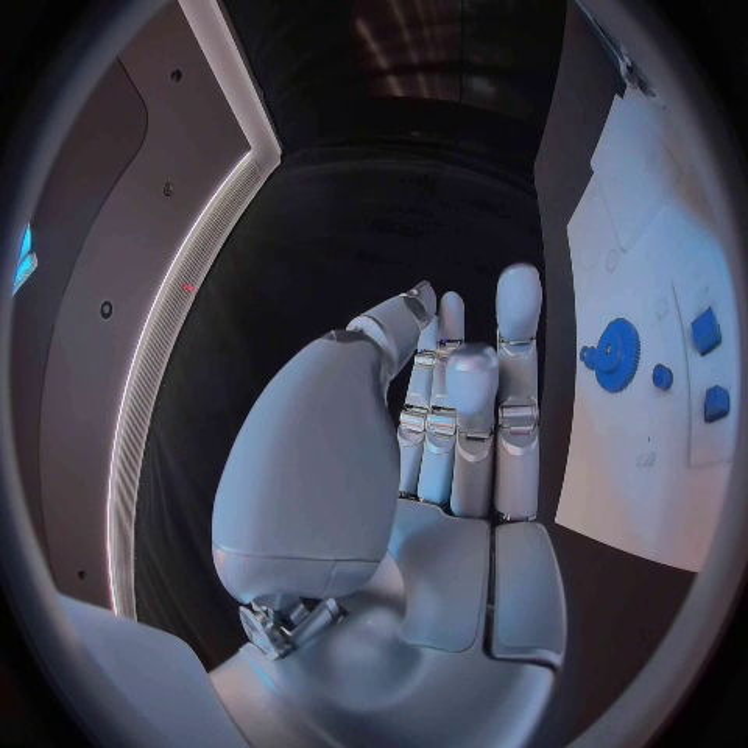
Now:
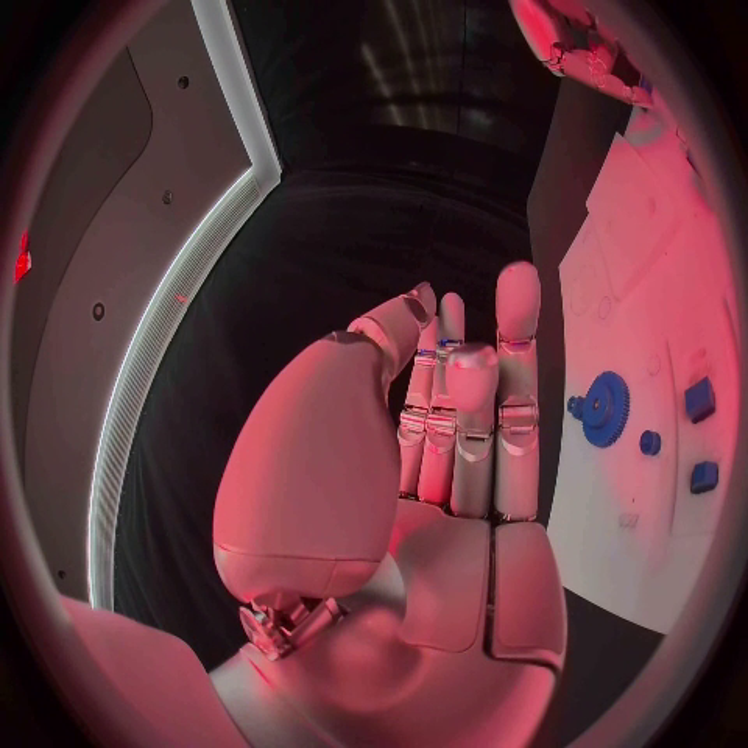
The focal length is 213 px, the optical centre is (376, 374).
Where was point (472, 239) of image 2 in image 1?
[479, 206]
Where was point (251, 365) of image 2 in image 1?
[262, 344]
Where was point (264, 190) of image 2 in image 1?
[264, 172]
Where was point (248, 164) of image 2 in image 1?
[247, 148]
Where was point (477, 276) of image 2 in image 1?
[486, 241]
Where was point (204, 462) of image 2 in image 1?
[220, 444]
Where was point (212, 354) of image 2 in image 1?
[222, 338]
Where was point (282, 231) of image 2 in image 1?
[286, 210]
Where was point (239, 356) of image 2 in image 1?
[249, 336]
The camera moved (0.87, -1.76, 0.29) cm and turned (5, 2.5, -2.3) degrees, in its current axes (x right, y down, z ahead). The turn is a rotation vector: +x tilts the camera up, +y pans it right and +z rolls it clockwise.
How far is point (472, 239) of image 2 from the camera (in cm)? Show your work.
Match in image 1: (479, 206)
Lens distortion: too large to triangulate
Depth by eye ≈ 72.7 cm
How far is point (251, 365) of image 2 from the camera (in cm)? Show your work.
Match in image 1: (262, 344)
Lens distortion: too large to triangulate
Depth by eye ≈ 72.4 cm
